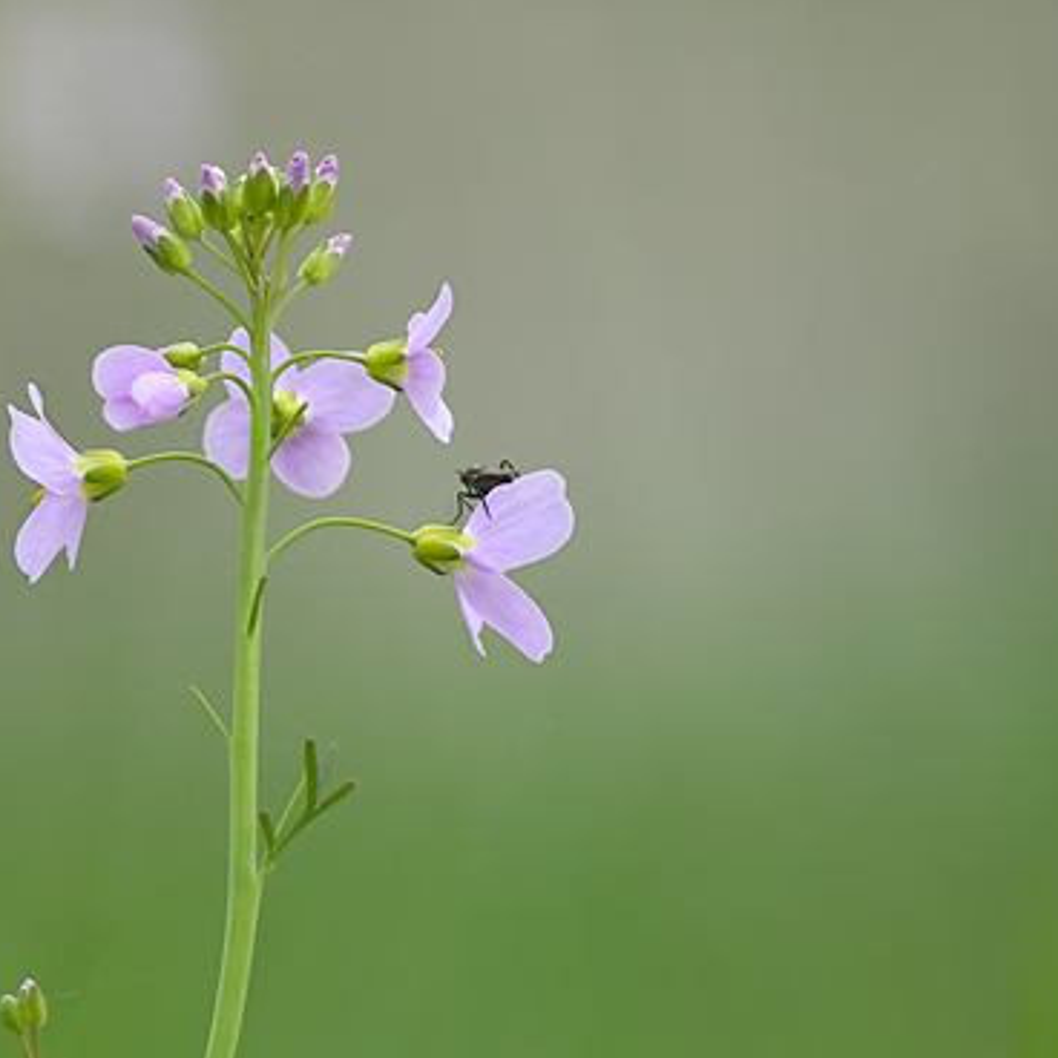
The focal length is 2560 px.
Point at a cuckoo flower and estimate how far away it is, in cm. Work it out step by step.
Location: (56, 487)
Edges: (38, 389), (41, 576)
Size in pixels = sqrt((41 - 38)^2 + (576 - 389)^2) = 187 px
True size ≈ 1.9 cm
Depth = focal length * true size / size in pixels = 2560 * 1.9 / 187 = 26.0 cm
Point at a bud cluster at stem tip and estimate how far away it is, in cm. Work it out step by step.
Location: (248, 219)
Edges: (133, 231), (332, 205)
Size in pixels = sqrt((332 - 133)^2 + (231 - 205)^2) = 201 px
True size ≈ 1.9 cm
Depth = focal length * true size / size in pixels = 2560 * 1.9 / 201 = 24.2 cm
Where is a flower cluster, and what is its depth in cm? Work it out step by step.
Location: (294, 401)
Edges: (133, 228), (559, 544)
Size in pixels = sqrt((559 - 133)^2 + (544 - 228)^2) = 530 px
True size ≈ 5.3 cm
Depth = focal length * true size / size in pixels = 2560 * 5.3 / 530 = 25.6 cm
